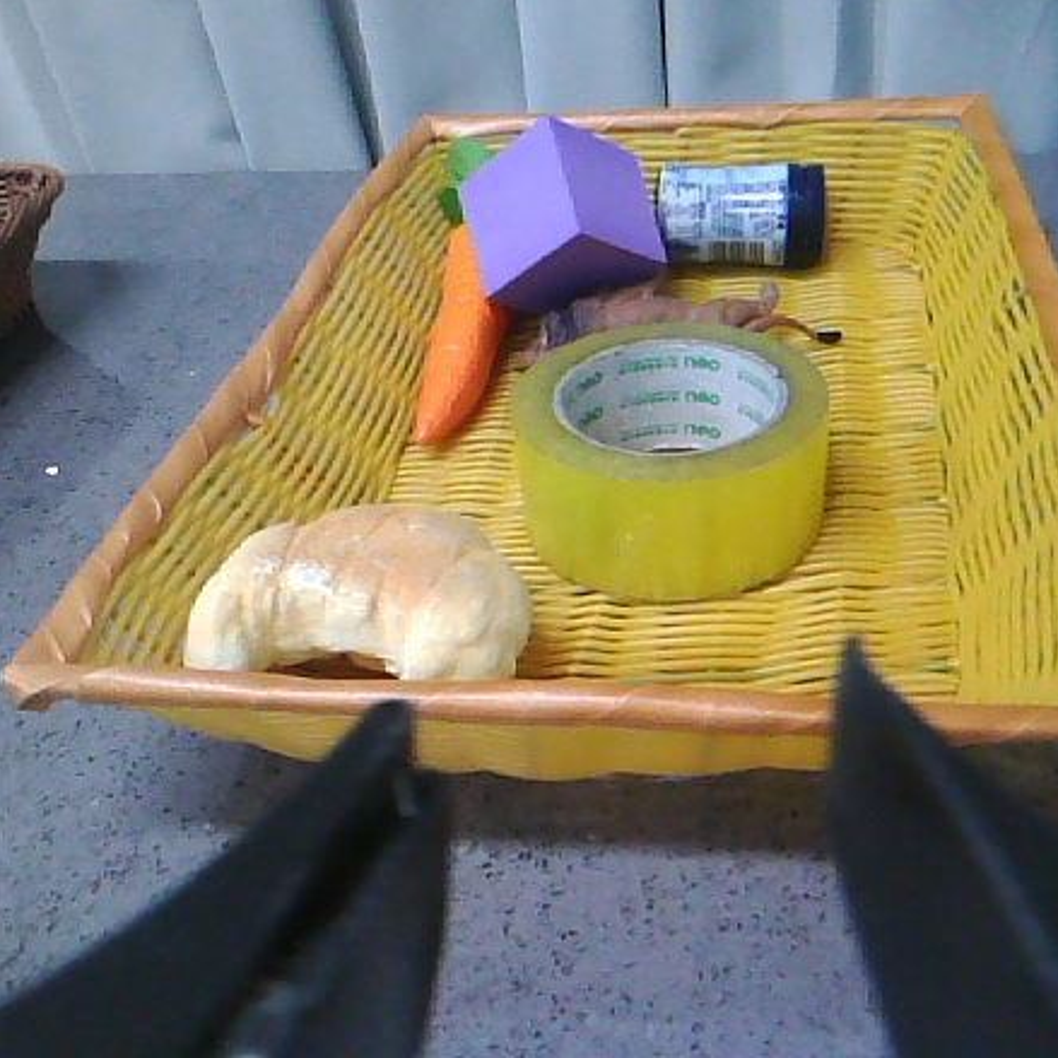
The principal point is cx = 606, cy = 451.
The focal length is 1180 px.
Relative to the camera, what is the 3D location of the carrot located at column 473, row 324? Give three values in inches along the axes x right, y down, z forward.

(-2.2, -2.1, 20.0)

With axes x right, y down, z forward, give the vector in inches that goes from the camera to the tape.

(1.3, 0.2, 14.7)

